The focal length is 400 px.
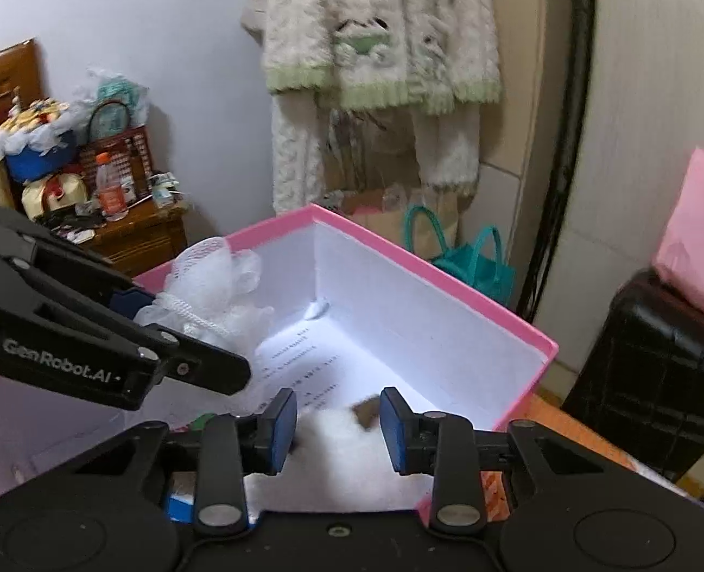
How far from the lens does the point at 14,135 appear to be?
67.3cm

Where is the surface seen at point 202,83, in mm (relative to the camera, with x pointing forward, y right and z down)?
(1129, -469, -656)

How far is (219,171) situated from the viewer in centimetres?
131.8

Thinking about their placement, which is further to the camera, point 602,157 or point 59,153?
point 59,153

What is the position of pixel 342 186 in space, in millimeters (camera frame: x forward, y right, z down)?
(1305, -30, -324)

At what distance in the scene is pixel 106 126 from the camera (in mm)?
912

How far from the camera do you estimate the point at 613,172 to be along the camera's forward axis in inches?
27.79

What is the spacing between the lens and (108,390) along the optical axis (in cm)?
9.9

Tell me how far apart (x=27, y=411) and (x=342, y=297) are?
250 millimetres

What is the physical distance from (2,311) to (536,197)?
3.871ft

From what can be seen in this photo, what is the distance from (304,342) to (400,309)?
0.325 ft

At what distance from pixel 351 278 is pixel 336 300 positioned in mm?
35

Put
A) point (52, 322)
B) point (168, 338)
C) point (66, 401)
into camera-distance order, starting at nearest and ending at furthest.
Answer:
point (52, 322)
point (168, 338)
point (66, 401)

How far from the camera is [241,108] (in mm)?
1250

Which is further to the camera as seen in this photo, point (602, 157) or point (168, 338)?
point (602, 157)

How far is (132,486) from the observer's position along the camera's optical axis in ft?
0.185

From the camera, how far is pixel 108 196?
84.7cm

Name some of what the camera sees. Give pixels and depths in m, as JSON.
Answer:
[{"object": "printed sheet", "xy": [301, 361], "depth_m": 0.317}, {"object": "white plush toy", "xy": [344, 453], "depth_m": 0.152}]
